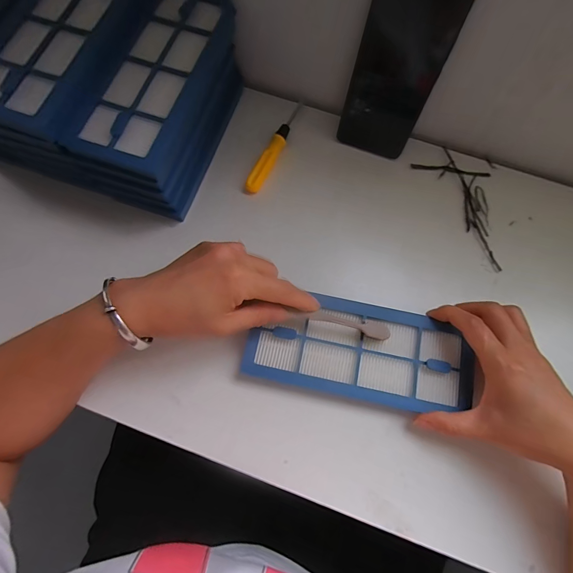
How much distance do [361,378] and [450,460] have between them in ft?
0.36

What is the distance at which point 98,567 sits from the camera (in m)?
0.24

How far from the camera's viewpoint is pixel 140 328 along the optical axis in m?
0.25

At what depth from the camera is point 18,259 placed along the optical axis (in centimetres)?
60.4

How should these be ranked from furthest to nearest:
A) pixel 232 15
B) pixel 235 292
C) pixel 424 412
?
1. pixel 232 15
2. pixel 424 412
3. pixel 235 292

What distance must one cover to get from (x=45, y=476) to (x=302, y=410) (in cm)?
78.4

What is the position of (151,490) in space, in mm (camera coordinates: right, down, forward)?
(-217, 329, 538)

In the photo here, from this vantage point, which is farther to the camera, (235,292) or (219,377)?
(219,377)

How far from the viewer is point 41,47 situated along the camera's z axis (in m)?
0.28

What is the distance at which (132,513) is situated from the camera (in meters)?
0.52

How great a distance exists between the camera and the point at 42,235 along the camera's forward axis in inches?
24.30

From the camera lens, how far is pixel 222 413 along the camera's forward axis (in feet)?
1.02

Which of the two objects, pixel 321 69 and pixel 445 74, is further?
pixel 321 69

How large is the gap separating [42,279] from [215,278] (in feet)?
1.96

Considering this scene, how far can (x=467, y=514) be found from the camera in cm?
29.2

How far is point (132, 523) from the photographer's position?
0.51 m

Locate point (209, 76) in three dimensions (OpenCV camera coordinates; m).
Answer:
(-0.076, -0.208, 0.329)

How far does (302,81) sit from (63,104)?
0.834ft

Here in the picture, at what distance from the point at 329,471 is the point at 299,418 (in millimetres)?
52

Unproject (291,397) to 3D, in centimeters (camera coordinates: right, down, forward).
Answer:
(0.5, 10.3, 31.0)

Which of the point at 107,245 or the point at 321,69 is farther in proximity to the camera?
the point at 107,245

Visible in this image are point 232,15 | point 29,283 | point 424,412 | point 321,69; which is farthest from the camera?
point 29,283

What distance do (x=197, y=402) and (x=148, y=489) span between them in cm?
34.3
